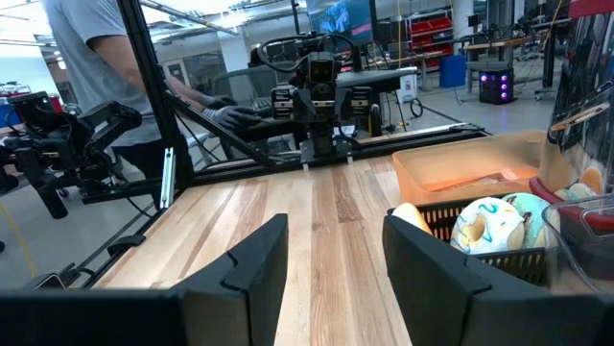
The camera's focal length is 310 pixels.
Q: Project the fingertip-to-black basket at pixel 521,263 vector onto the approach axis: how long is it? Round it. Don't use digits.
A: Fourteen centimetres.
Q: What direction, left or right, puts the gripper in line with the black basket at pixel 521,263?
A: Right.
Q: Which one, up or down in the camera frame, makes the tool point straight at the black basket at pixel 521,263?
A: Down.
